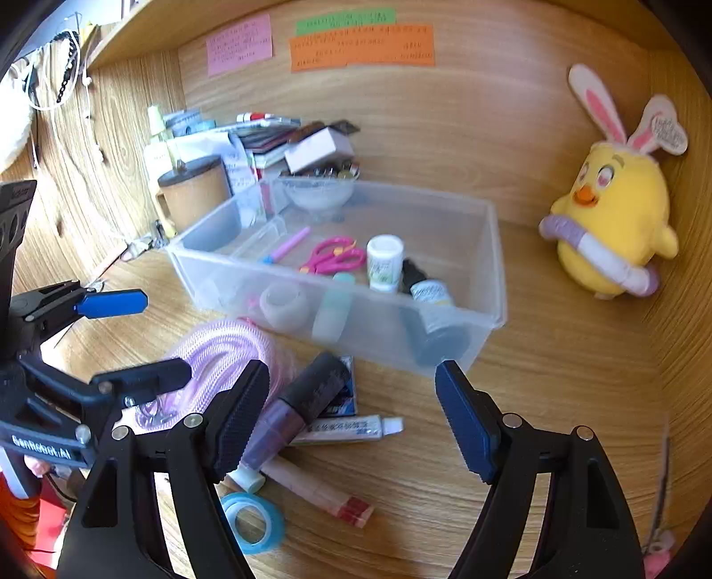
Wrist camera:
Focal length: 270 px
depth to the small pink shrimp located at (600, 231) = Can't see any small pink shrimp.
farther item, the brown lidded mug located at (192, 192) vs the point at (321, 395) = The brown lidded mug located at (192, 192).
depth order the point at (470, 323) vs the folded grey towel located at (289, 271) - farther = No folded grey towel in this image.
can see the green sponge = No.
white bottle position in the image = (385, 263)
